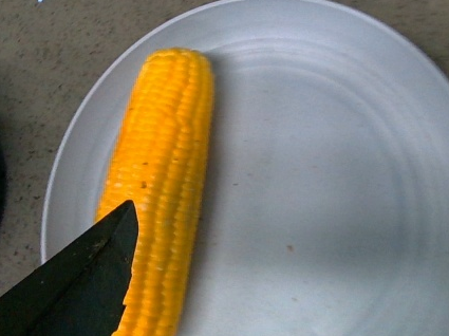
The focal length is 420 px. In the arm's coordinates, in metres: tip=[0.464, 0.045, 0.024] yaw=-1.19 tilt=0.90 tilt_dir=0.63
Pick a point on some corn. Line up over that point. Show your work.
Corn: pixel (156, 169)
Spot straight below the gripper: (351, 239)
Offset right in the image ≈ -0.081 m
Offset up in the image ≈ 0.029 m
Image right, in the arm's axes = (cos(yaw), sin(yaw)) = (cos(-1.19), sin(-1.19)) = (0.372, -0.928)
Image up, in the arm's axes = (-sin(yaw), cos(yaw)) = (0.928, 0.372)
Move = offset right × image right + offset up × image up = -0.081 × (0.372, -0.928) + 0.029 × (0.928, 0.372) = (-0.003, 0.086) m
Target = tip + move = (0.464, 0.045) + (-0.003, 0.086) = (0.461, 0.131) m
Distance to move = √((-0.003)² + 0.086²) = 0.086 m
Lined up already (within 0.02 m)? 0.086 ≥ 0.02, so no
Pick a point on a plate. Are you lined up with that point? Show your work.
Plate: pixel (340, 254)
Spot straight below the gripper: (351, 239)
Offset right in the image ≈ -0.006 m
Offset up in the image ≈ -0.006 m
Image right, in the arm's axes = (cos(yaw), sin(yaw)) = (cos(-1.19), sin(-1.19)) = (0.372, -0.928)
Image up, in the arm's axes = (-sin(yaw), cos(yaw)) = (0.928, 0.372)
Move = offset right × image right + offset up × image up = -0.006 × (0.372, -0.928) + (-0.006) × (0.928, 0.372) = (-0.008, 0.003) m
Target = tip + move = (0.464, 0.045) + (-0.008, 0.003) = (0.456, 0.048) m
Distance to move = √((-0.008)² + 0.003²) = 0.009 m
Lined up (within 0.02 m)? 0.009 < 0.02, so yes
